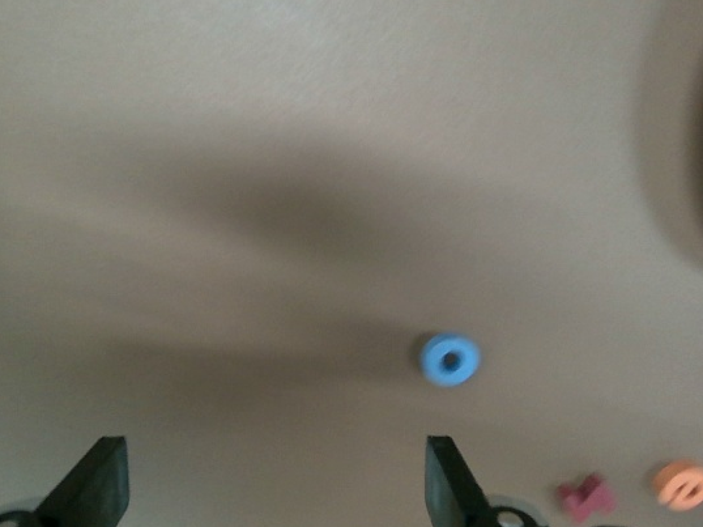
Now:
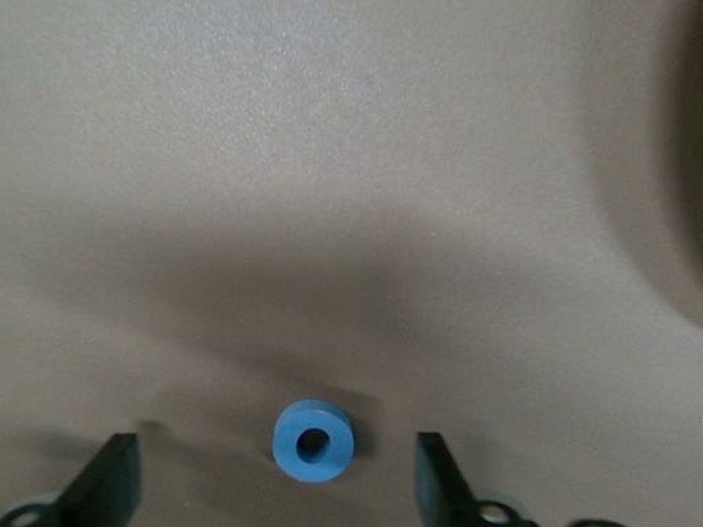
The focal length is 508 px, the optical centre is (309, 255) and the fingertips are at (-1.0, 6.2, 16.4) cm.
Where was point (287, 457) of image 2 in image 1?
[432, 371]
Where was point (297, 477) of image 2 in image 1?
[436, 383]
